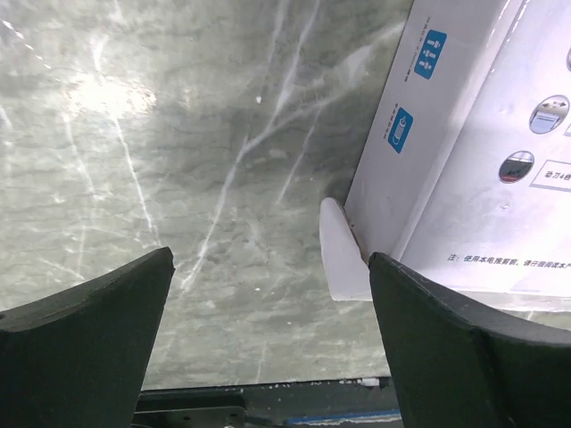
Prompt: Which way should the end effector shift to line up with the box at pixel (464, 178), left or right?
Response: From what I can see, right.

Prompt: how far forward must the claw go to be level with the box at pixel (464, 178)
[millimetres]
Response: 12 mm ahead.

